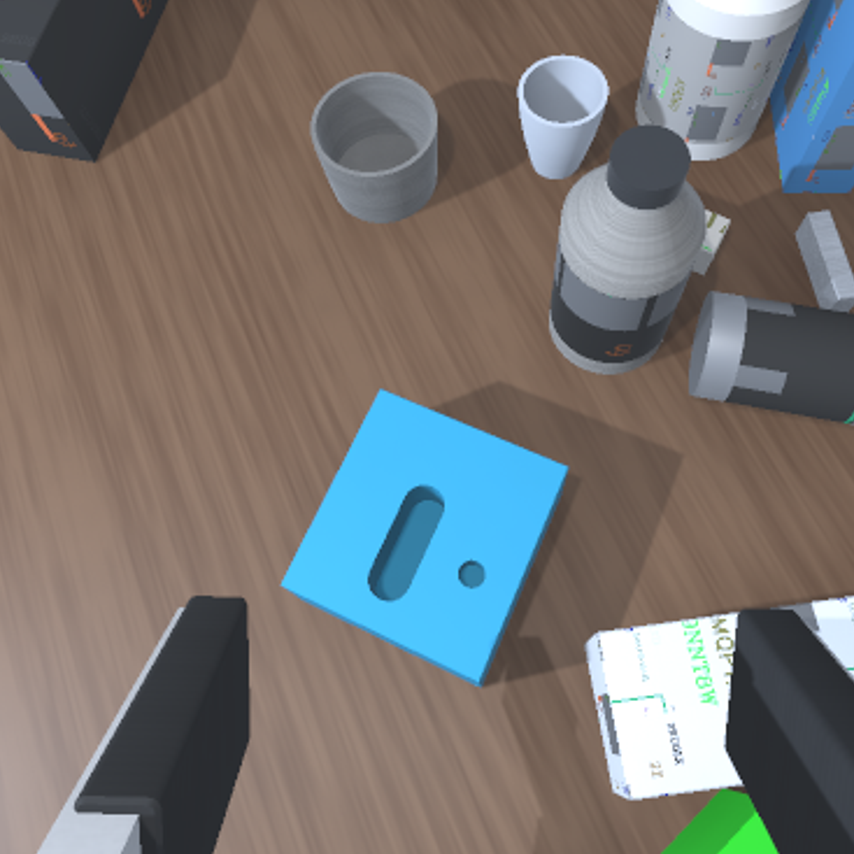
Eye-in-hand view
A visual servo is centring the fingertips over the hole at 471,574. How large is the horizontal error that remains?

~5.4 cm

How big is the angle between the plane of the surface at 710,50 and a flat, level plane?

~90°

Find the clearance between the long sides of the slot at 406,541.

~1.9 cm

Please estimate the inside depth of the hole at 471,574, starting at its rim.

~1.3 cm

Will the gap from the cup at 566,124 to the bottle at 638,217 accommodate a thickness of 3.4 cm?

yes

